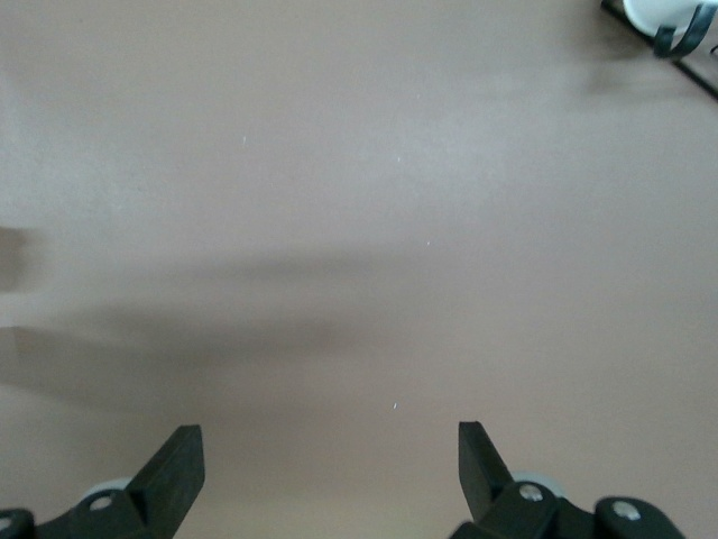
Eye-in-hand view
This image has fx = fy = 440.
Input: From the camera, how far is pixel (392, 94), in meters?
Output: Roughly 0.519 m
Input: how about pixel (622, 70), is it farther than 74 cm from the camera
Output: No
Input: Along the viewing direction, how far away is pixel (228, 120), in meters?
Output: Roughly 0.533 m
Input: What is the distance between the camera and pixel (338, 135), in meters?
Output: Roughly 0.530 m
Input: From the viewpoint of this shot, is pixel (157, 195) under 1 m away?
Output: Yes
